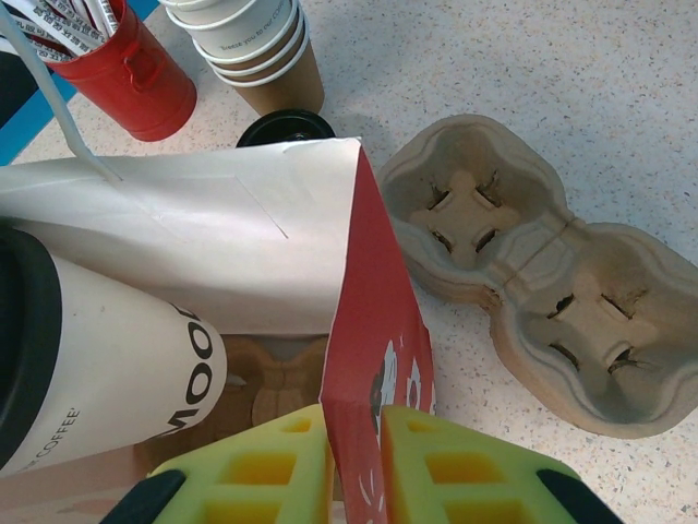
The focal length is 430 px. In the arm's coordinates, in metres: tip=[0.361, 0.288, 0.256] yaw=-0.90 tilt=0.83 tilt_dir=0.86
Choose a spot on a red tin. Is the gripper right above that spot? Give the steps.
Red tin: pixel (125, 71)
Where the gripper would land: (356, 425)
Offset right in the image ≈ -0.240 m
Offset up in the image ≈ 0.299 m
Image right, in the arm's axes = (cos(yaw), sin(yaw)) = (cos(-0.90), sin(-0.90)) = (0.622, -0.783)
Image up, in the arm's axes = (-sin(yaw), cos(yaw)) = (0.783, 0.622)
Move = offset right × image right + offset up × image up = -0.240 × (0.622, -0.783) + 0.299 × (0.783, 0.622) = (0.085, 0.374) m
New position = tip + move = (0.361, 0.288) + (0.085, 0.374) = (0.446, 0.662) m
Distance to move = √(0.085² + 0.374²) = 0.384 m
Lined up (within 0.02 m)? 0.384 ≥ 0.02, so no
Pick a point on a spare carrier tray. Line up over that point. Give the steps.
Spare carrier tray: pixel (524, 274)
Where the gripper would land: (356, 425)
Offset right in the image ≈ 0.067 m
Offset up in the image ≈ 0.078 m
Image right, in the arm's axes = (cos(yaw), sin(yaw)) = (cos(-0.90), sin(-0.90)) = (0.622, -0.783)
Image up, in the arm's axes = (-sin(yaw), cos(yaw)) = (0.783, 0.622)
Move = offset right × image right + offset up × image up = 0.067 × (0.622, -0.783) + 0.078 × (0.783, 0.622) = (0.103, -0.004) m
New position = tip + move = (0.361, 0.288) + (0.103, -0.004) = (0.464, 0.284) m
Distance to move = √(0.103² + (-0.004)²) = 0.103 m
Lined up before the move (within 0.02 m)? 0.103 ≥ 0.02, so no
